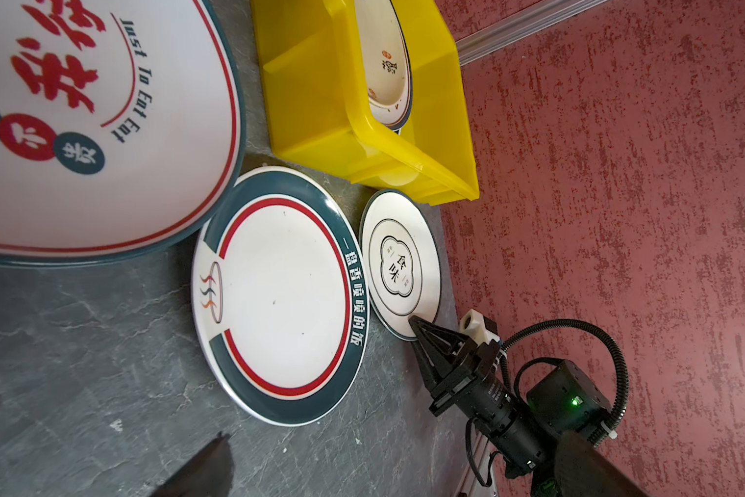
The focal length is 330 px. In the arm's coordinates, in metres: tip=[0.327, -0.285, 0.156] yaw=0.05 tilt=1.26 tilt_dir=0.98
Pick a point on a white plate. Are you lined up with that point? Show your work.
White plate: at (279, 276)
Spot straight below the gripper: (117, 442)
Offset right in the picture ≈ 0.076 m
Offset up in the picture ≈ 0.102 m
Picture right, in the arm's axes = (cos(yaw), sin(yaw)) = (cos(0.05), sin(0.05)) = (0.999, 0.050)
Picture up, in the arm's axes = (-sin(yaw), cos(yaw)) = (-0.050, 0.999)
Move = offset right · picture right + offset up · picture up = 0.076 · (0.999, 0.050) + 0.102 · (-0.050, 0.999) = (0.071, 0.106) m
Goal = tip + move = (0.327, -0.285) + (0.071, 0.106) = (0.398, -0.179) m
Distance to move = √(0.071² + 0.106²) = 0.128 m
Lined up (within 0.02 m)? 0.128 ≥ 0.02, so no
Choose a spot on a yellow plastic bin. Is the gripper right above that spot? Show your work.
Yellow plastic bin: at (328, 136)
Spot straight below the gripper: (117, 442)
Offset right in the picture ≈ 0.051 m
Offset up in the picture ≈ 0.187 m
Picture right, in the arm's axes = (cos(yaw), sin(yaw)) = (cos(0.05), sin(0.05)) = (0.999, 0.050)
Picture up, in the arm's axes = (-sin(yaw), cos(yaw)) = (-0.050, 0.999)
Move = offset right · picture right + offset up · picture up = 0.051 · (0.999, 0.050) + 0.187 · (-0.050, 0.999) = (0.042, 0.189) m
Goal = tip + move = (0.327, -0.285) + (0.042, 0.189) = (0.369, -0.096) m
Distance to move = √(0.042² + 0.189²) = 0.194 m
Lined up (within 0.02 m)? 0.194 ≥ 0.02, so no
